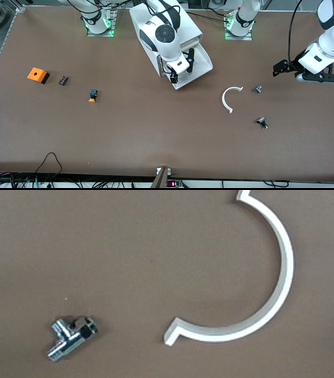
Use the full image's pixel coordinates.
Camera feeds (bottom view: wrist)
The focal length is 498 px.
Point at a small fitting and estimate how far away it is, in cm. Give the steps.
Position in the image: (71, 336)
Opposite edges: (56, 319), (77, 348)
Size in pixels = √((77 - 56)² + (348 - 319)²) = 36 px
True size ≈ 3.8 cm
Distance = focal length · true size / size in pixels = 498 · 3.8 / 36 = 52.6 cm
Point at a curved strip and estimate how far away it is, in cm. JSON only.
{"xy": [288, 268], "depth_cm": 51.6}
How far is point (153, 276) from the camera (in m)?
0.533
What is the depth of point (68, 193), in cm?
52.1
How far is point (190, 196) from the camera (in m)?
0.522
